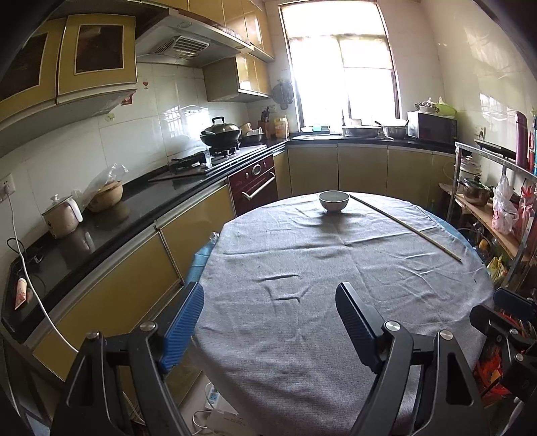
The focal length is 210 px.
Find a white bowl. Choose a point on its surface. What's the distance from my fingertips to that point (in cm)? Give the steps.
Where the fingertips would meet: pixel (267, 283), depth ≈ 13.1 cm
White bowl: pixel (333, 200), depth ≈ 73.7 cm
Ahead = object depth - fingertip depth = 73.7 - 13.1 = 60.6 cm
Right of the fingertips ≈ 24.4 cm
Down from the fingertips ≈ -14.5 cm
Straight-line distance = √(ahead² + right² + down²) = √(60.6² + 24.4² + (-14.5)²) = 66.9 cm
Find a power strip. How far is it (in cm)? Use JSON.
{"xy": [215, 399], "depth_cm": 62.1}
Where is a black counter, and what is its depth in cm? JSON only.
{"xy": [111, 218], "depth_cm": 55.9}
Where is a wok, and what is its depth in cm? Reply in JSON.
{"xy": [221, 132], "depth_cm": 124.0}
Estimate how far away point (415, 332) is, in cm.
27.5
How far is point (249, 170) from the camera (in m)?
1.074
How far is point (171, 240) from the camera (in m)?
0.616
